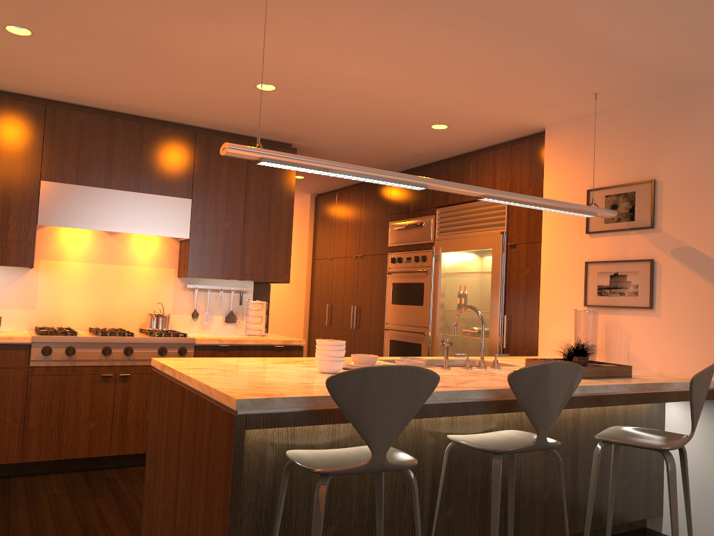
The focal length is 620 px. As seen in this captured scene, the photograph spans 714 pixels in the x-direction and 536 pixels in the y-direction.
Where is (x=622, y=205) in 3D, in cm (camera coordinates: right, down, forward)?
(168, -40, 392)

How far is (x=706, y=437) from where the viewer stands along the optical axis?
338 cm

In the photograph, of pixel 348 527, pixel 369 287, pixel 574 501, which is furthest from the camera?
pixel 369 287

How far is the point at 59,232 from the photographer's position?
4.72 m

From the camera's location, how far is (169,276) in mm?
5125

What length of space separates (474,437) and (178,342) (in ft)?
8.28

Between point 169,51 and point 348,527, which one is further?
point 169,51

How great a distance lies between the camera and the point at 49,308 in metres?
4.67

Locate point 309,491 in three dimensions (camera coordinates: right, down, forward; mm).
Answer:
(-186, 885, 2447)

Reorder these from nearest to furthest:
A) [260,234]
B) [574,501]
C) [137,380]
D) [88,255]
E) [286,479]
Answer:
1. [286,479]
2. [574,501]
3. [137,380]
4. [88,255]
5. [260,234]

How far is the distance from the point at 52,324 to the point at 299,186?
351 cm

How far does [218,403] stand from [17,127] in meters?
3.21

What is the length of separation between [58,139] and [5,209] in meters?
0.62

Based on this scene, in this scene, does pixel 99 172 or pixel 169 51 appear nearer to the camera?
pixel 169 51

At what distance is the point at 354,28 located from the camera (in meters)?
3.06

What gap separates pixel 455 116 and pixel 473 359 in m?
1.72

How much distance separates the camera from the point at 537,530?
3060 mm

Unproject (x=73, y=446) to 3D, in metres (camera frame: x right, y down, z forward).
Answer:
(-1.90, 1.19, 4.15)

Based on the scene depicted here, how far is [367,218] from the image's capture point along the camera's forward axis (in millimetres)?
6762

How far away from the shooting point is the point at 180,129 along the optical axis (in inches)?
193

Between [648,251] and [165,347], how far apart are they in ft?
10.8

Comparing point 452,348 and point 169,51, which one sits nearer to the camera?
point 169,51

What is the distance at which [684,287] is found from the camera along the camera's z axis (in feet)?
11.6
